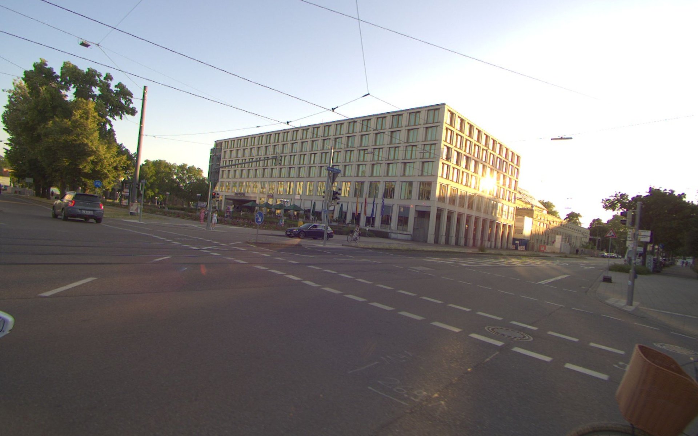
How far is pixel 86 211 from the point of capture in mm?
19226

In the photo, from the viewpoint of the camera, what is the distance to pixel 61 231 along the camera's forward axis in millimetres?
13319

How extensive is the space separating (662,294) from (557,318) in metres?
12.6

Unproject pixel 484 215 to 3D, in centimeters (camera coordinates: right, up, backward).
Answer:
(2780, 243, -7474)

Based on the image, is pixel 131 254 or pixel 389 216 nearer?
pixel 131 254

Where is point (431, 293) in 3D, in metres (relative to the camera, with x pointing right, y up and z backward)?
(2.15, -1.68, -9.54)

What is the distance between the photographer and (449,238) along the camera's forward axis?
216ft

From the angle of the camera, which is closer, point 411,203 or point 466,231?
point 411,203

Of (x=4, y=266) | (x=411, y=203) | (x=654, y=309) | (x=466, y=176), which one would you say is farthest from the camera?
(x=466, y=176)

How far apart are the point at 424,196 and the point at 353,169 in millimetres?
17840

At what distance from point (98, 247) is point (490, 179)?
3022 inches

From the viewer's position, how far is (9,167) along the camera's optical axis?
211 ft

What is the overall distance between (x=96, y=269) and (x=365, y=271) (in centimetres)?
731

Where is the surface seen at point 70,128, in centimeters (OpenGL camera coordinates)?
(-2859, 975, -3662)

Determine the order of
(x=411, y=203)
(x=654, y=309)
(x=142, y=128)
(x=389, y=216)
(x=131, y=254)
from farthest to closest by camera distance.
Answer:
(x=411, y=203), (x=389, y=216), (x=142, y=128), (x=654, y=309), (x=131, y=254)

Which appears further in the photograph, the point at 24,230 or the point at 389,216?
the point at 389,216

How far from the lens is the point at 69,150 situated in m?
36.5

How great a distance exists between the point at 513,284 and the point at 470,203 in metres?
58.9

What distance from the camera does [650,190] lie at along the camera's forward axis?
3795 centimetres

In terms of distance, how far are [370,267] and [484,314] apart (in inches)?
231

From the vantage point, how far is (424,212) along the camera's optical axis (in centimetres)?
6531

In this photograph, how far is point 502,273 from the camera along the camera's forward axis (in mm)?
18206

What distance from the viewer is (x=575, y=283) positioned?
18.1 metres
